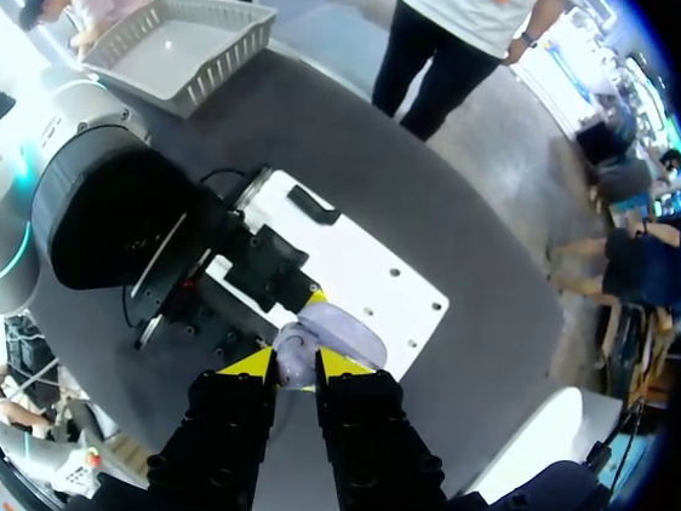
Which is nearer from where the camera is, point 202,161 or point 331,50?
point 202,161

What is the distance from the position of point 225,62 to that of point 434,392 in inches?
22.68

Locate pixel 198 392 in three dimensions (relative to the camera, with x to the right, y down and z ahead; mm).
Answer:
(-49, 49, 71)

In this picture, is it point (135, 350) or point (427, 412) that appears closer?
point (135, 350)

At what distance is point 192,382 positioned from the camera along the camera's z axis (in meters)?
0.267

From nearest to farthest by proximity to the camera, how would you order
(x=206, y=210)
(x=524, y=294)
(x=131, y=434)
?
1. (x=206, y=210)
2. (x=131, y=434)
3. (x=524, y=294)

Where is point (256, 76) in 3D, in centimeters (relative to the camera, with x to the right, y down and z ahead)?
(-12.1, -28.1, 31.3)

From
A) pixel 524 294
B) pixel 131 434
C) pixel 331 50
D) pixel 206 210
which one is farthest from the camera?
pixel 331 50

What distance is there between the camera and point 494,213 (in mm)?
371

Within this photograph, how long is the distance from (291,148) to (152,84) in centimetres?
30.1

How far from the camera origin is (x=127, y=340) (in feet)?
0.822

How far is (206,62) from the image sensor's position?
0.227 m

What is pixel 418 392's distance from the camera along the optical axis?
32.2 cm

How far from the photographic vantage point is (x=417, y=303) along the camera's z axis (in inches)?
12.75

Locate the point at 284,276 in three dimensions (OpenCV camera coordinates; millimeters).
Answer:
(-29, 11, 129)

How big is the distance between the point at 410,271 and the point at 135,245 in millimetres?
300

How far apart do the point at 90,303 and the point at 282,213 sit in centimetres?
32.9

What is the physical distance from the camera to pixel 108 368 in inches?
9.32

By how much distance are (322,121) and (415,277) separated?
0.247 m

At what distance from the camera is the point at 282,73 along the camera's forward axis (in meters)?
0.322

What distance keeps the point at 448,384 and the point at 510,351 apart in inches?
5.56

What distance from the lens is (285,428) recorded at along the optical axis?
0.286m

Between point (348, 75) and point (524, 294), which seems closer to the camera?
point (524, 294)
